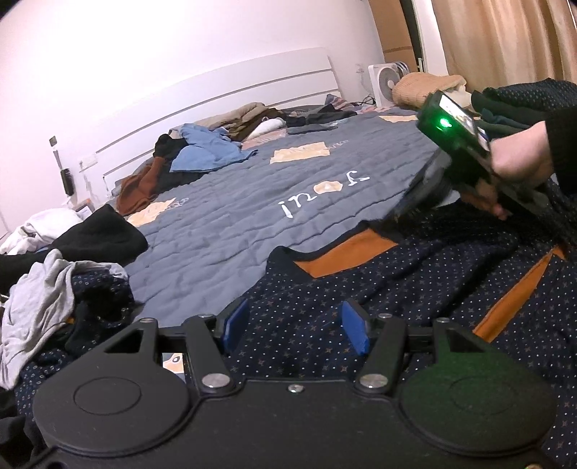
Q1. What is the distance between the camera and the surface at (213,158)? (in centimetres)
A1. 98.4 cm from the camera.

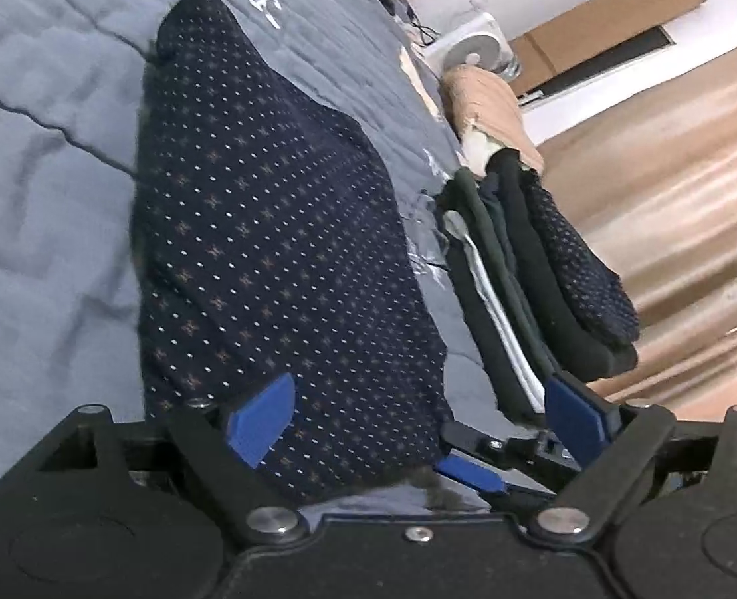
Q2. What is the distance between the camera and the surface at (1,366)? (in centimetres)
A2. 12.9 cm from the camera.

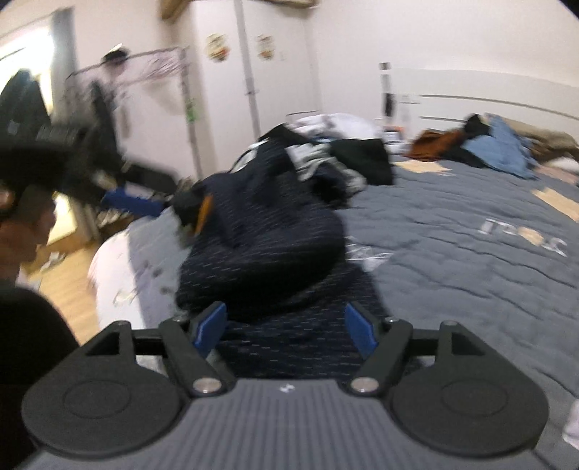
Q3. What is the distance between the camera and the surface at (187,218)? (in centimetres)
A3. 53.4 cm from the camera.

